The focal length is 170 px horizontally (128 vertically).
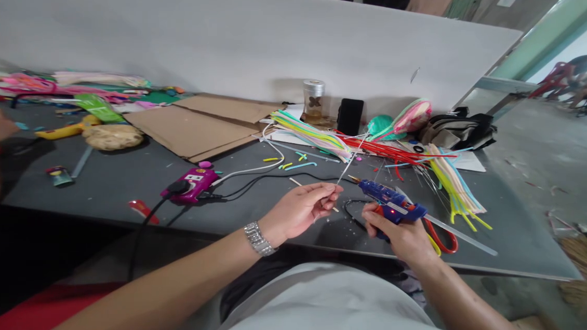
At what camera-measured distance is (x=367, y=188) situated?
0.23m

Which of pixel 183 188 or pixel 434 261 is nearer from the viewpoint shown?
pixel 434 261

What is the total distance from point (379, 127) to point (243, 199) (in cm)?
52.4

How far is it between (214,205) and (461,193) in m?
0.60

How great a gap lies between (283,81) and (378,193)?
0.66 meters

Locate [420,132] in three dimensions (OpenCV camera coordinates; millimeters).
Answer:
(476, -166, 544)

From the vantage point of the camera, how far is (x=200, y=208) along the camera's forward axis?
1.406ft

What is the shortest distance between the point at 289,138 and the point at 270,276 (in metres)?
0.49

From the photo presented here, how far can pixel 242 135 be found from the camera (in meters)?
0.59

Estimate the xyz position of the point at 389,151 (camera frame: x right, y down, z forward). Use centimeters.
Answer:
(30.6, -5.8, 48.6)

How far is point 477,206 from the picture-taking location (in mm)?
319

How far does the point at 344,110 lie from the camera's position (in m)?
0.55

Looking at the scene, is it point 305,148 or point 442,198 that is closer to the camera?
point 442,198

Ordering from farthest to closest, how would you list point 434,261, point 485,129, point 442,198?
1. point 485,129
2. point 442,198
3. point 434,261

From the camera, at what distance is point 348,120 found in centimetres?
56.0

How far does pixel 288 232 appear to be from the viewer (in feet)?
0.80

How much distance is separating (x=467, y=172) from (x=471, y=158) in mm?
99

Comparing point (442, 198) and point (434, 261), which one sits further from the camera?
point (442, 198)

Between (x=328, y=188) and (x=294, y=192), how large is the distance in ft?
0.18

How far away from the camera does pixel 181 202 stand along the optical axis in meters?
0.44

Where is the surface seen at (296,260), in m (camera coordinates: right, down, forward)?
(0.012, 0.318, 0.443)

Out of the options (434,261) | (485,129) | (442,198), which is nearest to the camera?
(434,261)

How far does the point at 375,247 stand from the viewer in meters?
0.31
